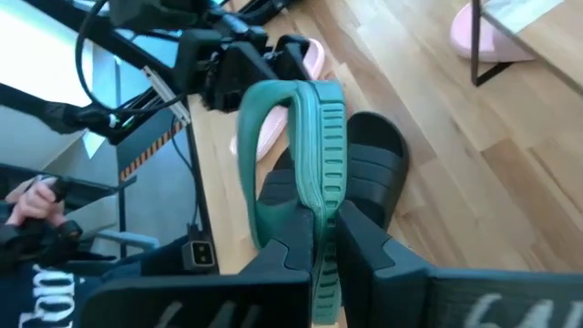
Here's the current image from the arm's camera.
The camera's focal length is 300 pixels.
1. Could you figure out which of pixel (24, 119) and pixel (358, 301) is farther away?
Pixel (24, 119) lies farther out.
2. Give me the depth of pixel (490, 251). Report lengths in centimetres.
It's roughly 34.1 centimeters from the lens.
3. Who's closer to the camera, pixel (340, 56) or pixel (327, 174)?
Pixel (327, 174) is the nearer one.
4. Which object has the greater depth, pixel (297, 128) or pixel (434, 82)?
Pixel (434, 82), I'd say.
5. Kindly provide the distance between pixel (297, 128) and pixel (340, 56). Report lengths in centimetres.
I'd say 47.0 centimeters.
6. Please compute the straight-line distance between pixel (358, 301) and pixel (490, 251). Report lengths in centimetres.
approx 35.5 centimeters
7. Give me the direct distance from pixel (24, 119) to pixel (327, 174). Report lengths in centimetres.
Around 382.0 centimeters, point to point.
